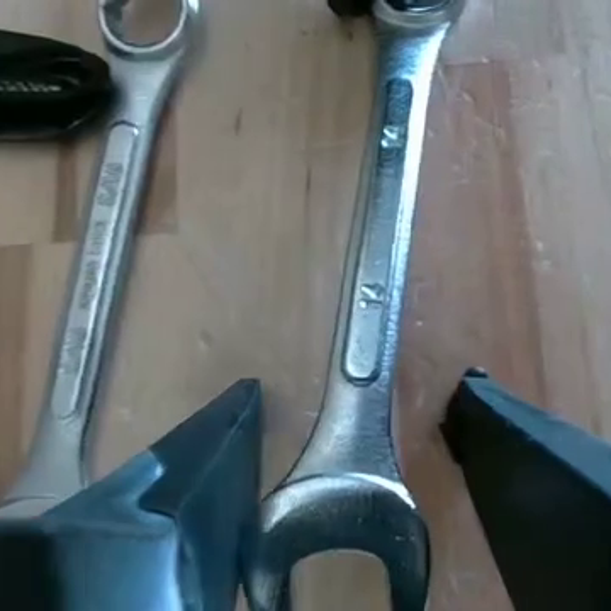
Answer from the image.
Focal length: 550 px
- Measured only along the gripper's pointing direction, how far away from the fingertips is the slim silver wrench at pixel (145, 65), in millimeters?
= 32
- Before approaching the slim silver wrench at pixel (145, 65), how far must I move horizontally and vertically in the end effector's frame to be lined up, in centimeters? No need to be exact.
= left 5, up 6
